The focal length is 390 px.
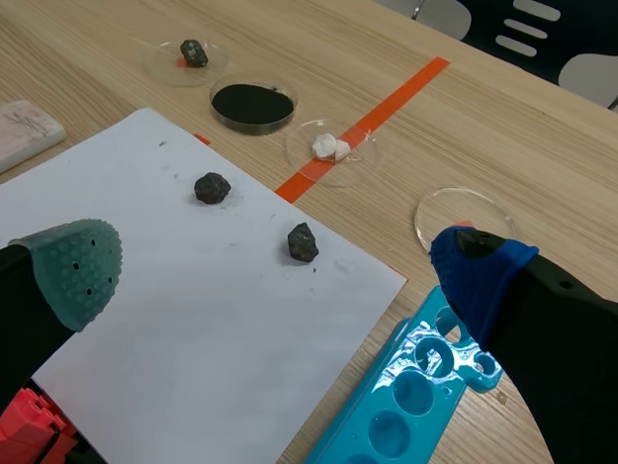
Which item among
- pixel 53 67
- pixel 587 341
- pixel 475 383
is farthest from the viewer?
pixel 53 67

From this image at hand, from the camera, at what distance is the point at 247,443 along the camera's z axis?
8.92 inches

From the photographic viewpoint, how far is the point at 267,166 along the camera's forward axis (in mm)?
354

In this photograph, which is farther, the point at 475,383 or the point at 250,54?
the point at 250,54

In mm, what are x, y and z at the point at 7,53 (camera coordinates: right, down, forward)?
(-320, -189, 407)

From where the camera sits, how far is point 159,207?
31.6 cm

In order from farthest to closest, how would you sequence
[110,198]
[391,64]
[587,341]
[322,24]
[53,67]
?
1. [322,24]
2. [391,64]
3. [53,67]
4. [110,198]
5. [587,341]

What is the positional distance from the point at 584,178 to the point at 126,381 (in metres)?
0.45

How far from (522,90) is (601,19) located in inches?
24.07

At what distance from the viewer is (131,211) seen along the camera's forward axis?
31.1 centimetres

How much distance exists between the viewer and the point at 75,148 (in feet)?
1.12

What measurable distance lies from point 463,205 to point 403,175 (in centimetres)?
6.1

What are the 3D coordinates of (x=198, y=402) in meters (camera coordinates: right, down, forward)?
(-0.068, 0.104, 0.237)

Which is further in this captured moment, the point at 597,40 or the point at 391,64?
the point at 597,40

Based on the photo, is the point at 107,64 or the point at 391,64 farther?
the point at 391,64

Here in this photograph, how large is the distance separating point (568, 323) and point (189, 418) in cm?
22.2

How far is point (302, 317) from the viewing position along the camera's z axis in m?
0.28

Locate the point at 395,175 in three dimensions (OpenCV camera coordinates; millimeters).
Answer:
(82, -53, 366)

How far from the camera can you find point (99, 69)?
1.340 feet

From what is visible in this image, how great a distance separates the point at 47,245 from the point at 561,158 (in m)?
0.47

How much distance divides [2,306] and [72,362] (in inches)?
7.84

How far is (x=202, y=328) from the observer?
263 mm

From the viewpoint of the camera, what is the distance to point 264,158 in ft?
1.18
